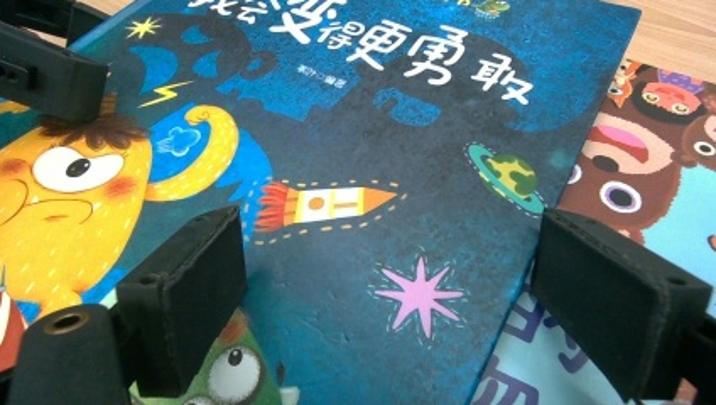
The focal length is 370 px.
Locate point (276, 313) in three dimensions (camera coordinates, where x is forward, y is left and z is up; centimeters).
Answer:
(8.5, 1.9, -2.6)

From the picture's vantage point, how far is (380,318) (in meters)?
0.082

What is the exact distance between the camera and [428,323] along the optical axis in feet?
0.265

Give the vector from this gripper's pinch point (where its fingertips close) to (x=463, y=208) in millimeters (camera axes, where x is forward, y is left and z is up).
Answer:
(-17, -19, 5)

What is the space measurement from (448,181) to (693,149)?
3.44 inches

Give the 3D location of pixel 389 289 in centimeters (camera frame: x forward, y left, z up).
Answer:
(8.5, -0.7, -2.0)

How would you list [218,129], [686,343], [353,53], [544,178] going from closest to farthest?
[686,343] → [544,178] → [218,129] → [353,53]

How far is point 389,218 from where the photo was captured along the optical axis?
9.5cm

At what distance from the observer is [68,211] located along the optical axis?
104mm

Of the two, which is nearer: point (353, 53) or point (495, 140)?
point (495, 140)

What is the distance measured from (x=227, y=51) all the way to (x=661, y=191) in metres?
0.166

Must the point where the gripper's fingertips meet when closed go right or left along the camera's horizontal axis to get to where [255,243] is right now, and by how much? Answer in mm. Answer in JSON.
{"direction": "left", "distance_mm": 35}

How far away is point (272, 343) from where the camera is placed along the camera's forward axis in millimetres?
81

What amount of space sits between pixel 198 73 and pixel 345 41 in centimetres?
6.0

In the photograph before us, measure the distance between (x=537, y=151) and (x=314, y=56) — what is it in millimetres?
90

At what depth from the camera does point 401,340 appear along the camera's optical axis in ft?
0.261

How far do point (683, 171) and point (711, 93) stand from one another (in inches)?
1.56

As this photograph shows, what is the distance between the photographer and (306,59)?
144 millimetres

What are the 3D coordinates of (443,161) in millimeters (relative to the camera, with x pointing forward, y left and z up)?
(104, -24, 12)

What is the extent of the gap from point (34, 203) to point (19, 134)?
0.045 meters

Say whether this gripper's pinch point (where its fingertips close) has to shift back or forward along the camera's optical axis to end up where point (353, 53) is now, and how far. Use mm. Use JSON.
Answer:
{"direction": "forward", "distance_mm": 31}

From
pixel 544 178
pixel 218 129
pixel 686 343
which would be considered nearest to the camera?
pixel 686 343

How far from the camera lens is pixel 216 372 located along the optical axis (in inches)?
3.13

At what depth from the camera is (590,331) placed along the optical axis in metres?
0.069

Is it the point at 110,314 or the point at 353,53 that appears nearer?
the point at 110,314

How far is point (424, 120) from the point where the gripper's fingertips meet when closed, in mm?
34

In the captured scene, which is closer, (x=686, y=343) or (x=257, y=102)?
(x=686, y=343)
